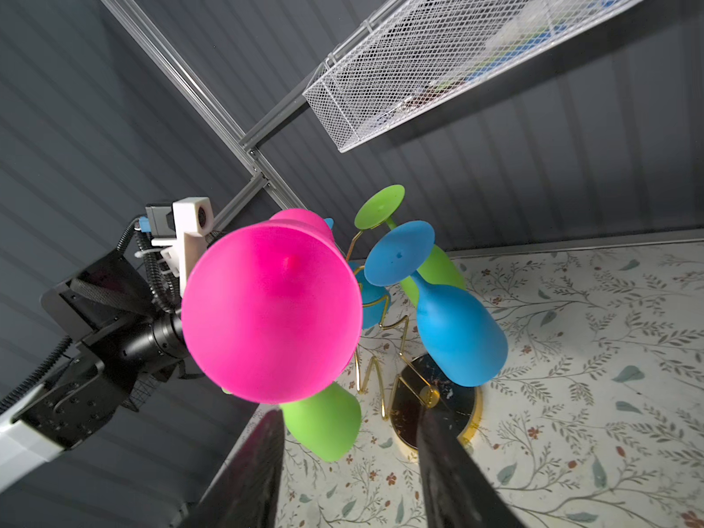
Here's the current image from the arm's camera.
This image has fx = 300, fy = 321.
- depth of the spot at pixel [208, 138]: 0.794 metres
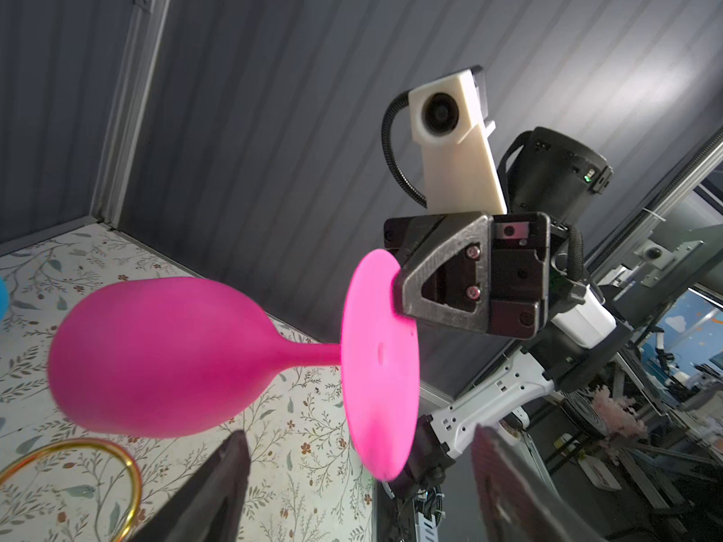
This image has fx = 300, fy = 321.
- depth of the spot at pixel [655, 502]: 2.304 metres
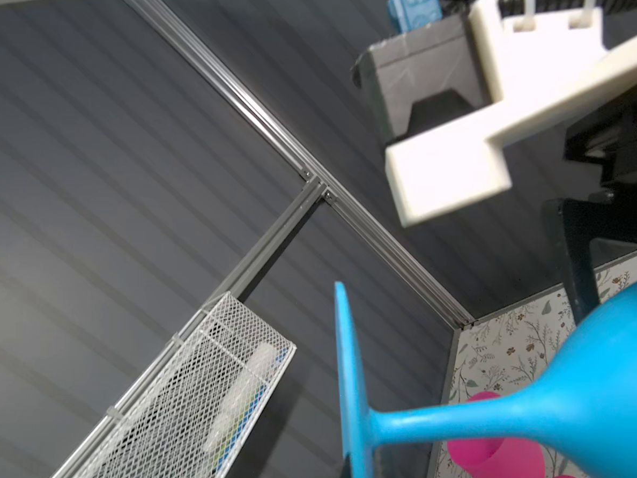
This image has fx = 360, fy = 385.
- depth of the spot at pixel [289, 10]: 0.644 metres
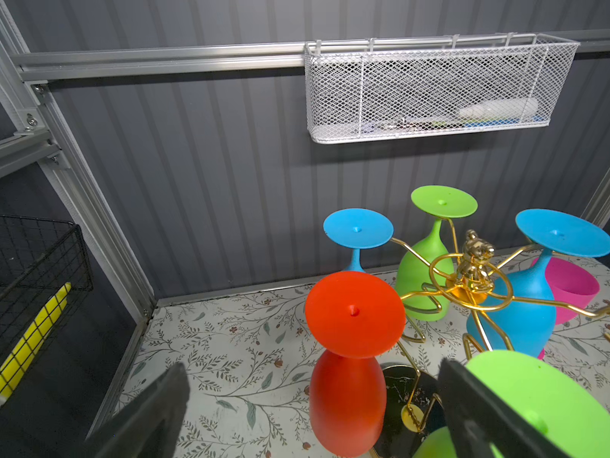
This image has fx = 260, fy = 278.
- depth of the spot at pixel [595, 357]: 0.447 metres
